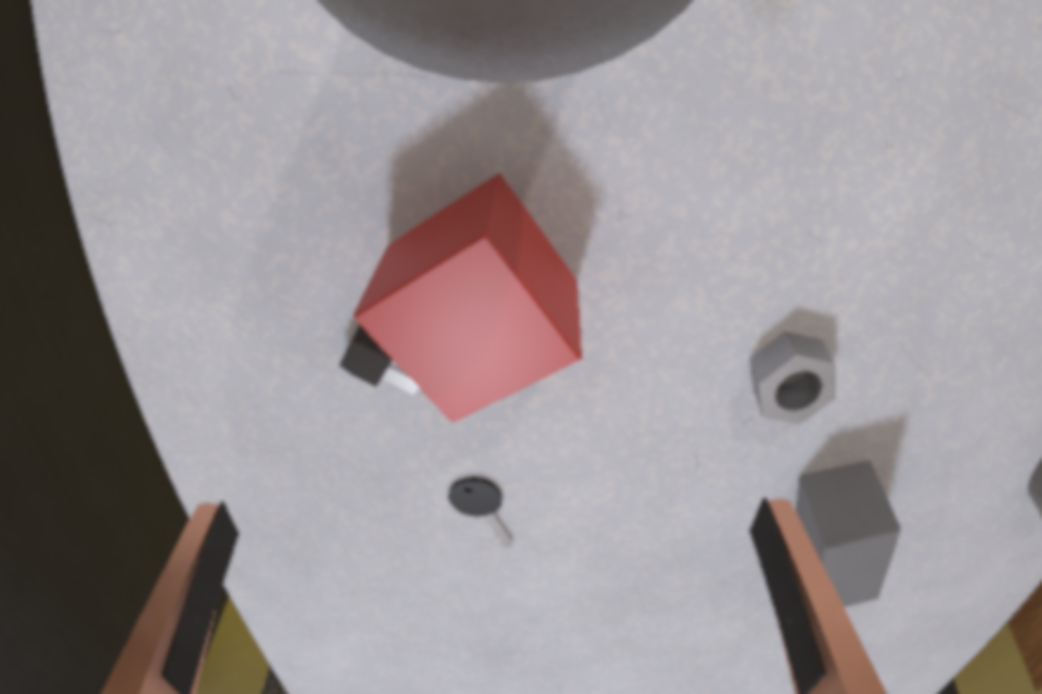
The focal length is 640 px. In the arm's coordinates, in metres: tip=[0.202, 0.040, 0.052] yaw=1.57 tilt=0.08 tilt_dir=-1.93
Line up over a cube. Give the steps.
Cube: at (474, 301)
Going straight down, the gripper lands at: (513, 315)
Error right in the image ≈ -0.011 m
Error up in the image ≈ 0.004 m
Image right, in the arm's axes = (cos(yaw), sin(yaw)) = (cos(1.57), sin(1.57)) = (0.001, 1.000)
Image up, in the arm's axes = (-sin(yaw), cos(yaw)) = (-1.000, 0.001)
Move = error right · image right + error up · image up = -0.011 · (0.001, 1.000) + 0.004 · (-1.000, 0.001) = (-0.004, -0.011) m
New position = tip + move = (0.202, 0.040) + (-0.004, -0.011) = (0.198, 0.029) m
Length of the move = √((-0.004)² + (-0.011)²) = 0.012 m
Lined up to begin with (within 0.02 m)? 0.012 < 0.02, so yes
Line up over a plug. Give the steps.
Plug: at (372, 363)
Going straight down, the gripper lands at: (513, 315)
Error right in the image ≈ -0.056 m
Error up in the image ≈ -0.046 m
Image right, in the arm's axes = (cos(yaw), sin(yaw)) = (cos(1.57), sin(1.57)) = (0.001, 1.000)
Image up, in the arm's axes = (-sin(yaw), cos(yaw)) = (-1.000, 0.001)
Move = error right · image right + error up · image up = -0.056 · (0.001, 1.000) + (-0.046) · (-1.000, 0.001) = (0.046, -0.056) m
New position = tip + move = (0.202, 0.040) + (0.046, -0.056) = (0.248, -0.016) m
Length of the move = √(0.046² + (-0.056)²) = 0.072 m
Lined up to begin with (within 0.02 m)? 0.072 ≥ 0.02, so no
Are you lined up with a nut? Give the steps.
Nut: at (799, 392)
Going straight down, the gripper lands at: (513, 315)
Error right in the image ≈ 0.117 m
Error up in the image ≈ -0.061 m
Image right, in the arm's axes = (cos(yaw), sin(yaw)) = (cos(1.57), sin(1.57)) = (0.001, 1.000)
Image up, in the arm's axes = (-sin(yaw), cos(yaw)) = (-1.000, 0.001)
Move = error right · image right + error up · image up = 0.117 · (0.001, 1.000) + (-0.061) · (-1.000, 0.001) = (0.061, 0.117) m
New position = tip + move = (0.202, 0.040) + (0.061, 0.117) = (0.263, 0.157) m
Length of the move = √(0.061² + 0.117²) = 0.132 m
Lined up (within 0.02 m)? 0.132 ≥ 0.02, so no
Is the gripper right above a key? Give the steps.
Key: at (479, 503)
Going straight down, the gripper lands at: (513, 315)
Error right in the image ≈ -0.019 m
Error up in the image ≈ -0.137 m
Image right, in the arm's axes = (cos(yaw), sin(yaw)) = (cos(1.57), sin(1.57)) = (0.001, 1.000)
Image up, in the arm's axes = (-sin(yaw), cos(yaw)) = (-1.000, 0.001)
Move = error right · image right + error up · image up = -0.019 · (0.001, 1.000) + (-0.137) · (-1.000, 0.001) = (0.137, -0.019) m
New position = tip + move = (0.202, 0.040) + (0.137, -0.019) = (0.339, 0.021) m
Length of the move = √(0.137² + (-0.019)²) = 0.138 m
Lined up (within 0.02 m)? 0.138 ≥ 0.02, so no
